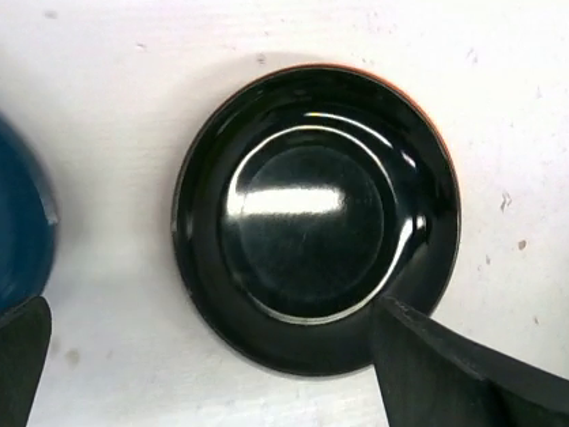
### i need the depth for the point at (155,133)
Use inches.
10.4in.

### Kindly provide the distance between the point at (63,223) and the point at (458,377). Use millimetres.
209mm.

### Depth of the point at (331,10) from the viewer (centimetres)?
29.2cm.

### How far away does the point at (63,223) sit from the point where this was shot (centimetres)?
25.0cm.

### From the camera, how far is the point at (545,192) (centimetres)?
33.1cm.

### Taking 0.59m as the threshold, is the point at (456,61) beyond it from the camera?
Nope.

